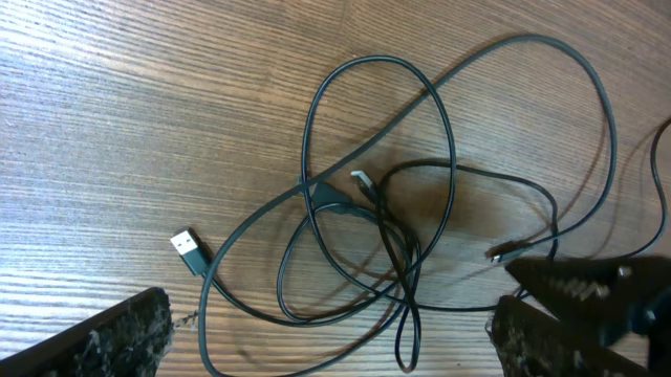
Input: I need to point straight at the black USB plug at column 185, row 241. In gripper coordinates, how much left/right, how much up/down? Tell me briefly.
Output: Move 9.4 cm to the left and 5.0 cm down.
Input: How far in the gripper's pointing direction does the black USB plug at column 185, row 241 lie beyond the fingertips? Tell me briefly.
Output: Still 10.5 cm.
